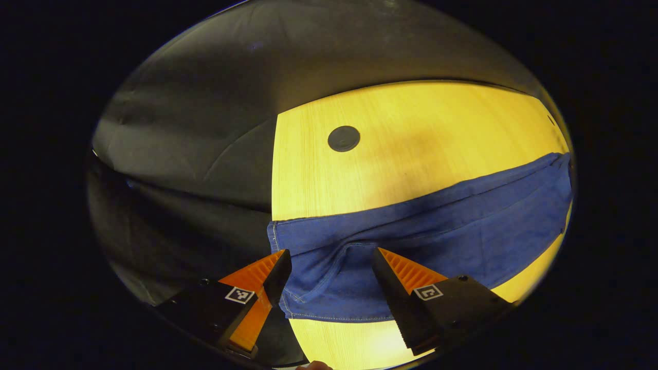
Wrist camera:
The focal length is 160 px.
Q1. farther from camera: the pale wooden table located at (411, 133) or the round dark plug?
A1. the round dark plug

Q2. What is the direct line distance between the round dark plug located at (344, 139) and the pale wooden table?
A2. approx. 11.8cm

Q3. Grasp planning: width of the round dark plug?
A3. approx. 5.9cm

